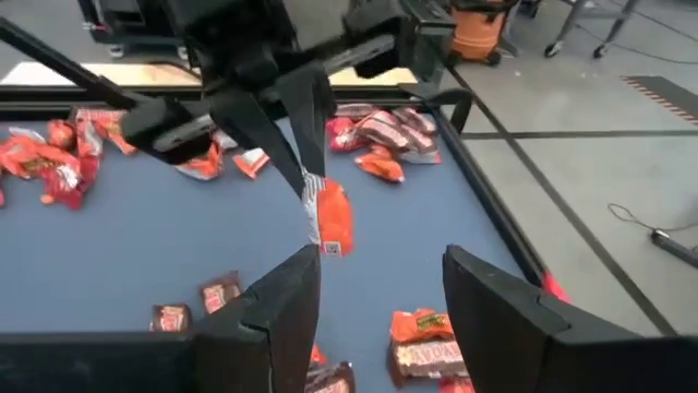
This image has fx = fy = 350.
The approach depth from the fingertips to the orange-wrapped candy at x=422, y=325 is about 18.0 centimeters.
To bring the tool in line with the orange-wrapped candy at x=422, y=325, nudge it right.
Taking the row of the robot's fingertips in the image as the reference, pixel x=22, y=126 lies above it.
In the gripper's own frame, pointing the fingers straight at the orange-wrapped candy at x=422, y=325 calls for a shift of 5.8 centimeters to the right and 17.9 centimeters down.
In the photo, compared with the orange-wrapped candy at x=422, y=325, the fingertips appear higher.
